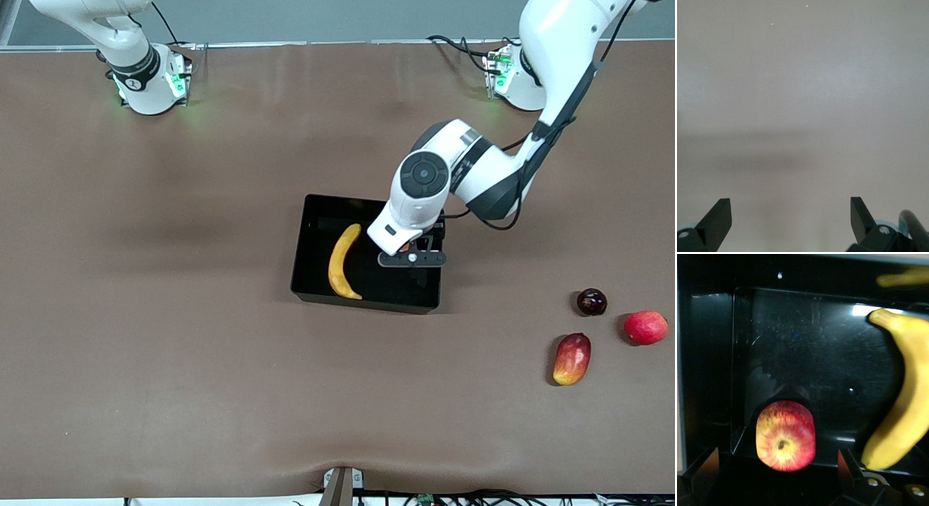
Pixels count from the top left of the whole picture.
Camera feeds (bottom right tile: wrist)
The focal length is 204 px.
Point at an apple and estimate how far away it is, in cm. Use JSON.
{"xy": [785, 436], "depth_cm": 20.1}
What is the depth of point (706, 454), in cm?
13.7
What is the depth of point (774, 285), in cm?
21.5
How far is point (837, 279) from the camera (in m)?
0.175
